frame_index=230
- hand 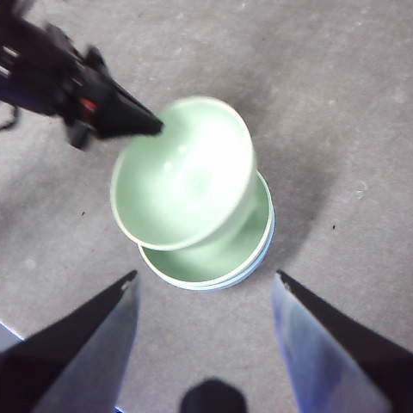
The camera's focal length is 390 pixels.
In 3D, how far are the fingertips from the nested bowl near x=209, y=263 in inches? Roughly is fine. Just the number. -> 10
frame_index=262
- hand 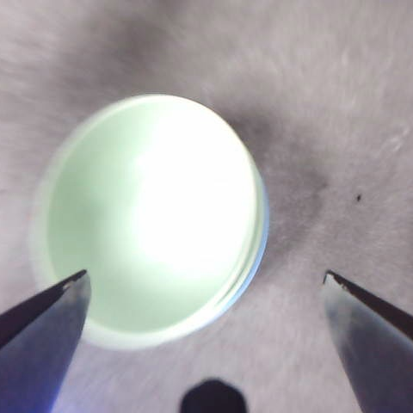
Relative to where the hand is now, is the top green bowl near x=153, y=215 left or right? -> left
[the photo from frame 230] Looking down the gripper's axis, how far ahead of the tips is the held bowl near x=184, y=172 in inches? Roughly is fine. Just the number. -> 9
